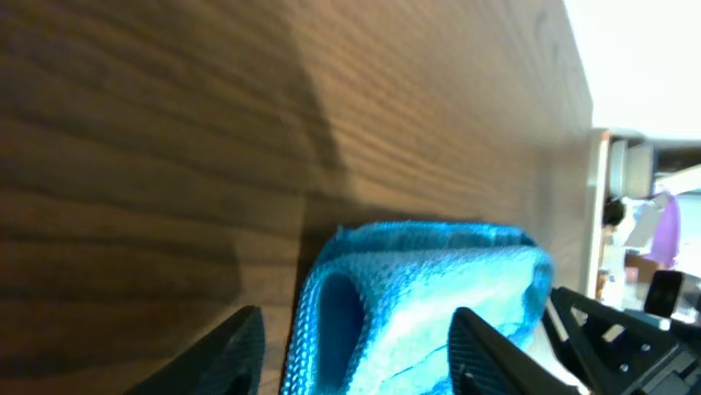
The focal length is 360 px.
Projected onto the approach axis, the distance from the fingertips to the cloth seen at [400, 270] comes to 3.0 centimetres.
